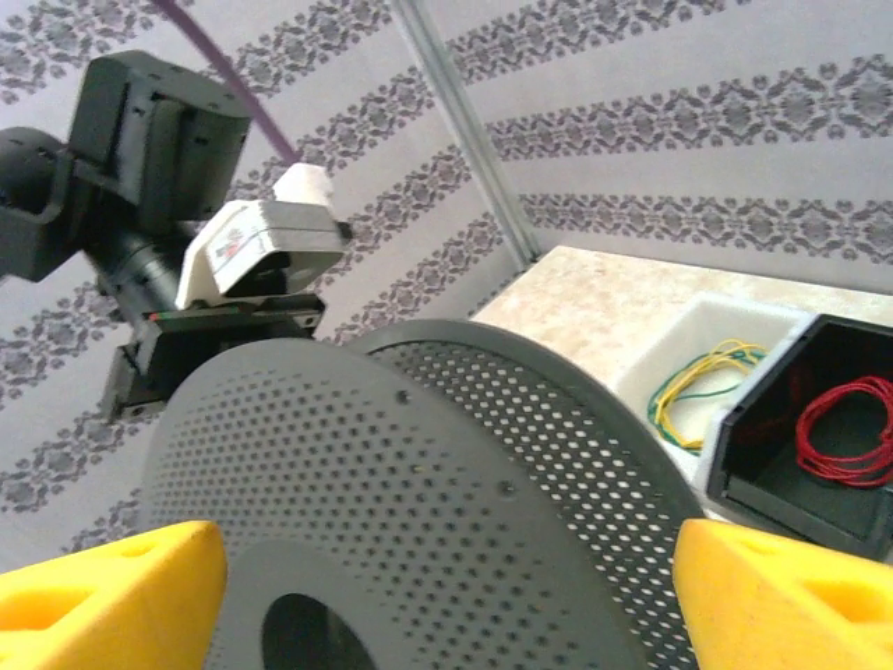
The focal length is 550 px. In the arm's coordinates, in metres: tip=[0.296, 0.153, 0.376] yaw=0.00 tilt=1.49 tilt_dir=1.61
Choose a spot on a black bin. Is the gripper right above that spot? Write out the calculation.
Black bin: pixel (860, 519)
Spot straight below the gripper: (523, 642)
Error right in the picture ≈ 0.162 m
Error up in the picture ≈ 0.213 m
Picture right, in the arm's axes = (cos(yaw), sin(yaw)) = (cos(0.00), sin(0.00)) = (1.000, 0.000)
Picture up, in the arm's axes = (-sin(yaw), cos(yaw)) = (0.000, 1.000)
Move = error right × picture right + error up × picture up = 0.162 × (1.000, 0.000) + 0.213 × (0.000, 1.000) = (0.162, 0.213) m
New position = tip + move = (0.296, 0.153) + (0.162, 0.213) = (0.458, 0.366) m
Length of the move = √(0.162² + 0.213²) = 0.268 m
Lined up (within 0.02 m)? 0.268 ≥ 0.02, so no
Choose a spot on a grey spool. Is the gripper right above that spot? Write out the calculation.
Grey spool: pixel (373, 510)
Spot straight below the gripper: (523, 642)
Error right in the picture ≈ -0.027 m
Error up in the picture ≈ 0.030 m
Picture right, in the arm's axes = (cos(yaw), sin(yaw)) = (cos(0.00), sin(0.00)) = (1.000, 0.000)
Picture up, in the arm's axes = (-sin(yaw), cos(yaw)) = (0.000, 1.000)
Move = error right × picture right + error up × picture up = -0.027 × (1.000, 0.000) + 0.030 × (0.000, 1.000) = (-0.027, 0.030) m
New position = tip + move = (0.296, 0.153) + (-0.027, 0.030) = (0.269, 0.183) m
Length of the move = √((-0.027)² + 0.030²) = 0.040 m
Lined up (within 0.02 m)? 0.040 ≥ 0.02, so no
